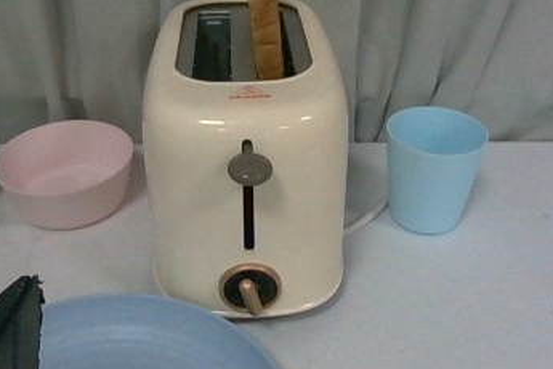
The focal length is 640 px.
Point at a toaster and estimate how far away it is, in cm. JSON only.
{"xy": [247, 153], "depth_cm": 34.5}
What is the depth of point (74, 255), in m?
0.492
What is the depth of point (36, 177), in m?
0.565
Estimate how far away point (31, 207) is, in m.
0.495
